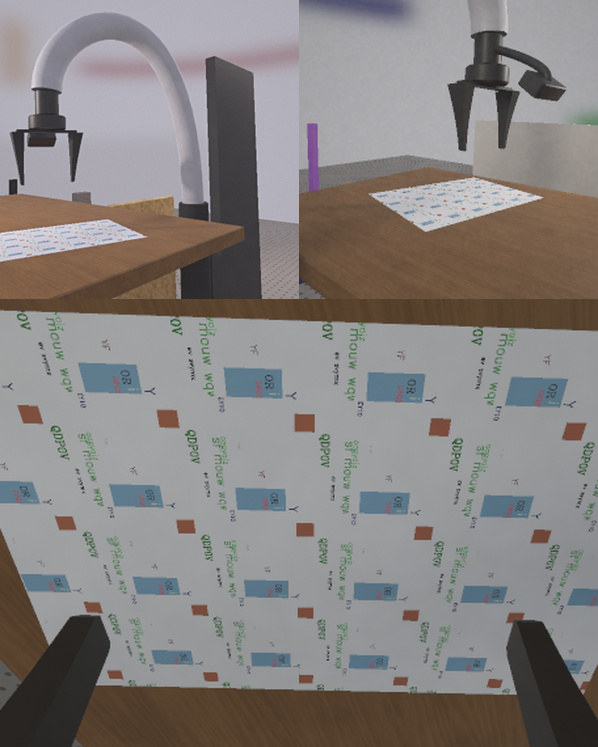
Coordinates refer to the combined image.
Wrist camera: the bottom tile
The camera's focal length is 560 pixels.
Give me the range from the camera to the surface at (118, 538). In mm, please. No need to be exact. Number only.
262
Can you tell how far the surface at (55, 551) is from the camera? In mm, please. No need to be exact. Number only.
269
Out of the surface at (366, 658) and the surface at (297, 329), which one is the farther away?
surface at (366, 658)
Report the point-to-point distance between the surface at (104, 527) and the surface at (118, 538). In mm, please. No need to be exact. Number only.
8
